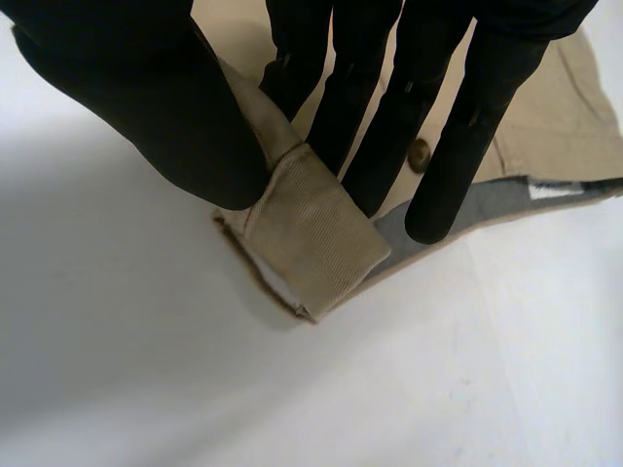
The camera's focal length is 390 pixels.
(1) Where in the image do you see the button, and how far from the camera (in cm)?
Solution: (419, 155), 22.1 cm
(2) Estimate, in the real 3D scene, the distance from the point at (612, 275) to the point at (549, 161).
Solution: 10.9 cm
